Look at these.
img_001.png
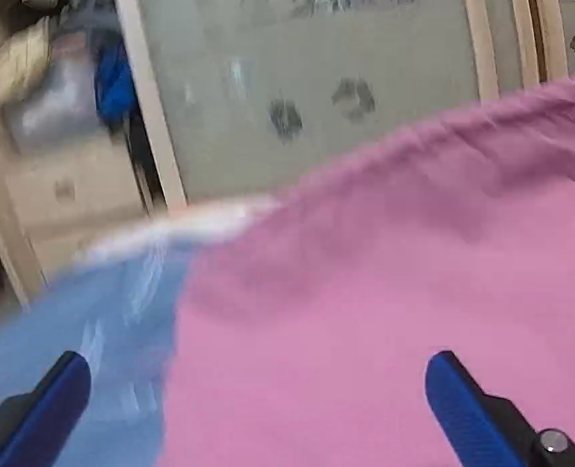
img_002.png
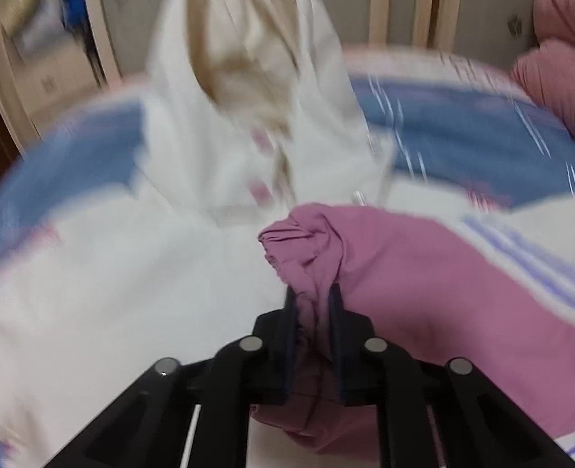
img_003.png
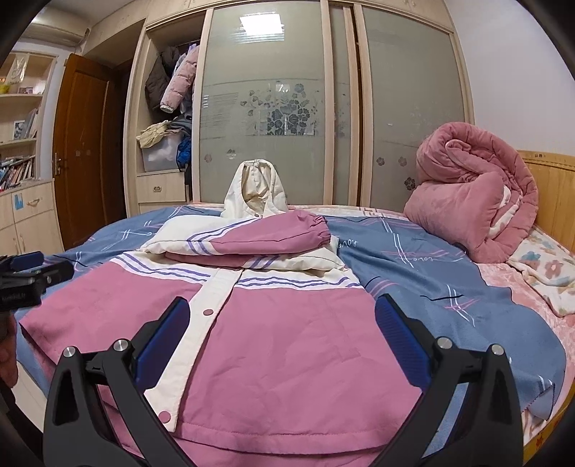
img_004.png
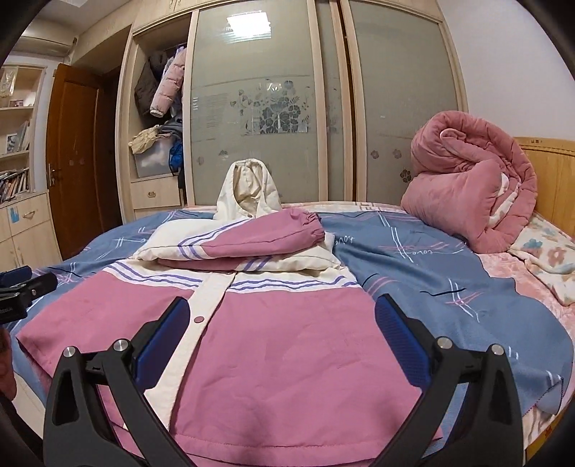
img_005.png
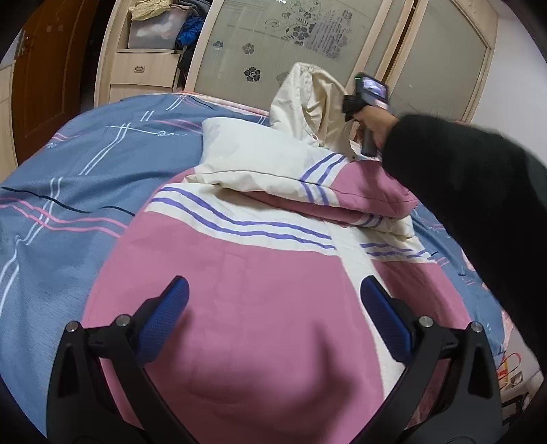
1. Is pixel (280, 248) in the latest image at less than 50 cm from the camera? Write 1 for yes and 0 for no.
1
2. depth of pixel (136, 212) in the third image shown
Approximately 135.6 cm
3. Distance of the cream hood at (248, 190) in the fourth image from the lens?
Approximately 76.5 cm
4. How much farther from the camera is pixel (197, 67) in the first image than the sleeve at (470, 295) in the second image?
72.2 cm
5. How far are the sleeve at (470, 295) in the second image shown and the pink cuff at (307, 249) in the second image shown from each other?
Approximately 9.7 cm
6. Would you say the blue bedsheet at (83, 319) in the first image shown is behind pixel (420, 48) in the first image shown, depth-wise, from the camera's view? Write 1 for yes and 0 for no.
0
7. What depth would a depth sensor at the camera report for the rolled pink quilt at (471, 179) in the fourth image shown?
Approximately 54.2 cm
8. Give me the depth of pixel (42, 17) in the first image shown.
Approximately 95.7 cm
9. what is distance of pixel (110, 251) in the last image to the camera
Approximately 14.0 cm
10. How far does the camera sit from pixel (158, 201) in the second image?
Approximately 22.2 cm
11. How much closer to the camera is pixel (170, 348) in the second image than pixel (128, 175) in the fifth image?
5.8 cm
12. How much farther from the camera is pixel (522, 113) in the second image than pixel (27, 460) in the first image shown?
30.0 cm
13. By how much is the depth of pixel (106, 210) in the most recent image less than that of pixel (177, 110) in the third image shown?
112.7 cm
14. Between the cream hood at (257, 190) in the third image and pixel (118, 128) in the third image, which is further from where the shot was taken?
Pixel (118, 128) in the third image
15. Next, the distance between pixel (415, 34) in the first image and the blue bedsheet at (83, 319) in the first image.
Approximately 85.6 cm
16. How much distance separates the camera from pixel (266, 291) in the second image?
Approximately 19.0 cm
